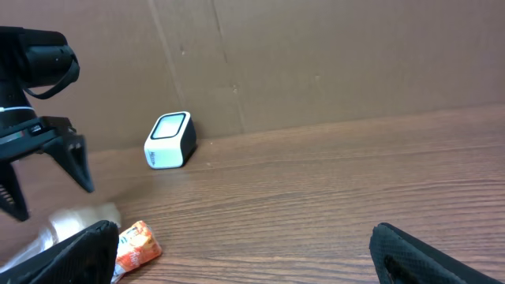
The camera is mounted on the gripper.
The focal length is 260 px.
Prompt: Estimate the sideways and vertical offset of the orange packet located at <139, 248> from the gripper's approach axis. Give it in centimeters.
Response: left 13.8cm; down 18.0cm

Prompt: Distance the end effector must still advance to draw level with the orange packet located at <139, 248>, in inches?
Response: approximately 6.2in

